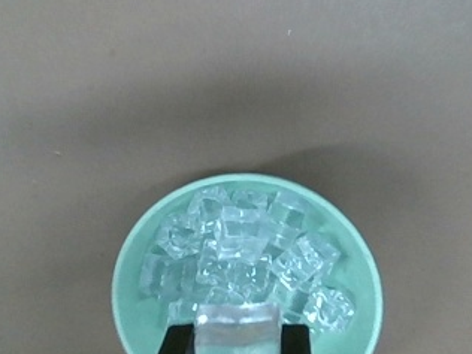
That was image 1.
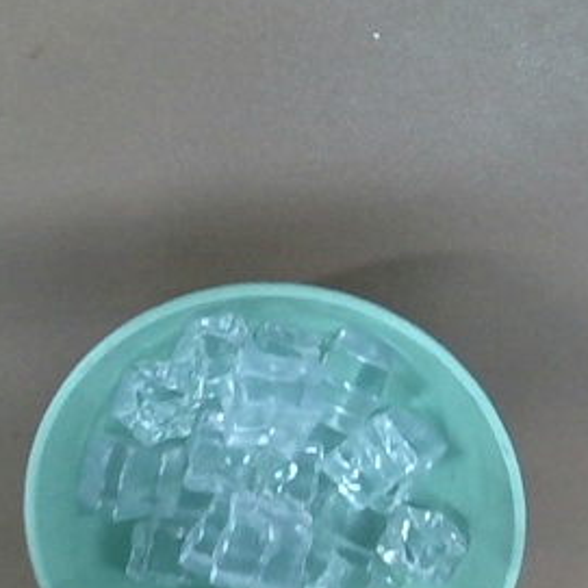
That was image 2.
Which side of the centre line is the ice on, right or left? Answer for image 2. right
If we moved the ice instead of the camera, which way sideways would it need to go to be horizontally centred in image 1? left
